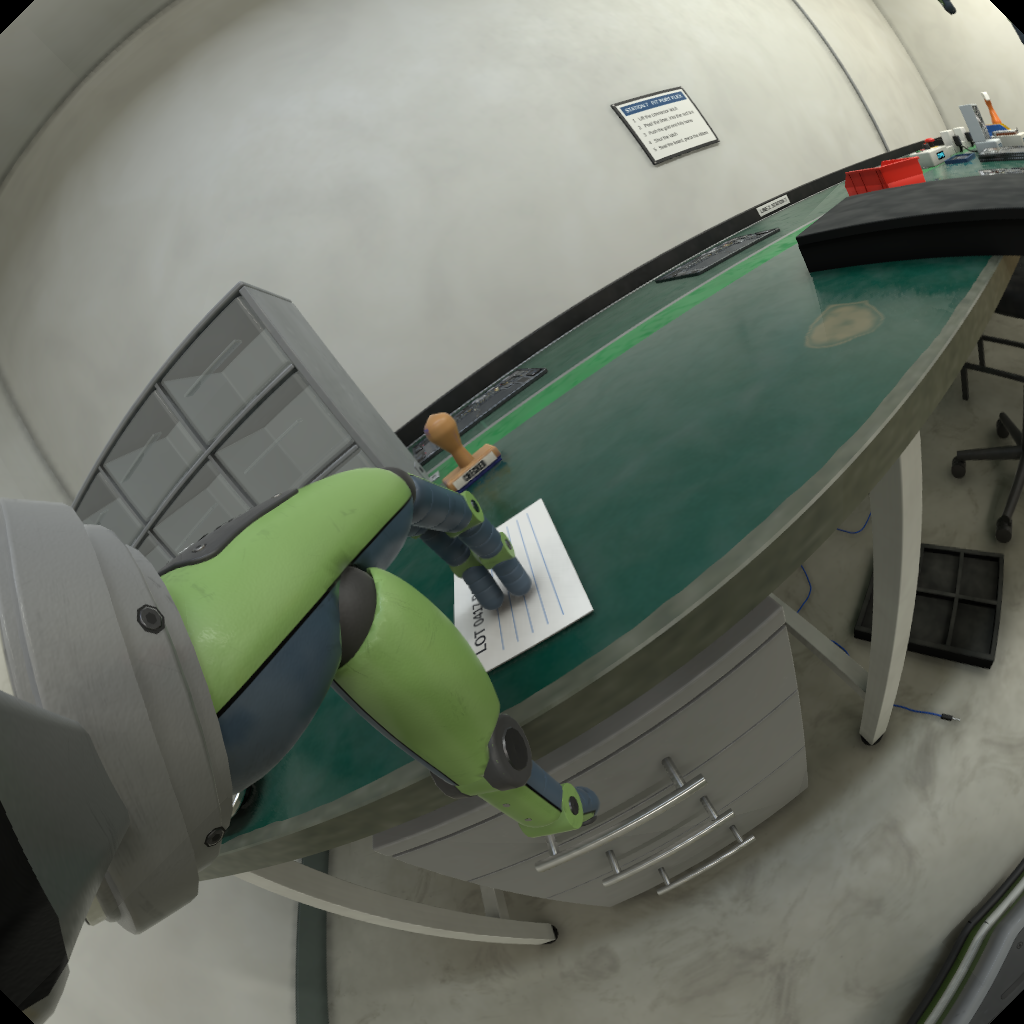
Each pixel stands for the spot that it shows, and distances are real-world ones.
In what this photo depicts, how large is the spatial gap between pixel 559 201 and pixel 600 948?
1.692 meters

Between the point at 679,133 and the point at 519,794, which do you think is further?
the point at 679,133

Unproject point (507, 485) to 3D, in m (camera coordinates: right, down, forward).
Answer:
(-0.004, -0.022, 0.356)

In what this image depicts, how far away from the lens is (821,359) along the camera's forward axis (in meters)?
0.211

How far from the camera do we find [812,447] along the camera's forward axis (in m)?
0.167

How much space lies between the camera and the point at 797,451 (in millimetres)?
172

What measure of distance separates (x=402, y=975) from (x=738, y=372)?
1.310 metres

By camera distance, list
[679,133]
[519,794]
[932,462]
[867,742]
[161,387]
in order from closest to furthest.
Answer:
1. [519,794]
2. [161,387]
3. [867,742]
4. [932,462]
5. [679,133]

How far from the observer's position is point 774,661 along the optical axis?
294 millimetres

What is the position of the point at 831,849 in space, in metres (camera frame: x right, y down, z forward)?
(0.540, 0.570, 0.399)

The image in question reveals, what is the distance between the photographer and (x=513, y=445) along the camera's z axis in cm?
43.2

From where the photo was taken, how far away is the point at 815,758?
1.809 feet

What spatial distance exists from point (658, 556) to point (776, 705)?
29.3 centimetres

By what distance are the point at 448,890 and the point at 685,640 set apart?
106.3cm

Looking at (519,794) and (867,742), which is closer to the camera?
(519,794)

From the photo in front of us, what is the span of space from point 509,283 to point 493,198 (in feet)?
0.797

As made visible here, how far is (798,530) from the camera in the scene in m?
0.149

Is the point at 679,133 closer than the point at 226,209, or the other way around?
the point at 226,209

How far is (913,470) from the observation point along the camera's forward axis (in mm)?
233

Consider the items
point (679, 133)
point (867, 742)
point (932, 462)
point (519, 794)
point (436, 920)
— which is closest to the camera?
point (519, 794)

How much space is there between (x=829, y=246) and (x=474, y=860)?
732mm

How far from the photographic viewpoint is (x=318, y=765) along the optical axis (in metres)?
0.199

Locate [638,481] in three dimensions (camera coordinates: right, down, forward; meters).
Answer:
(0.074, -0.018, 0.241)
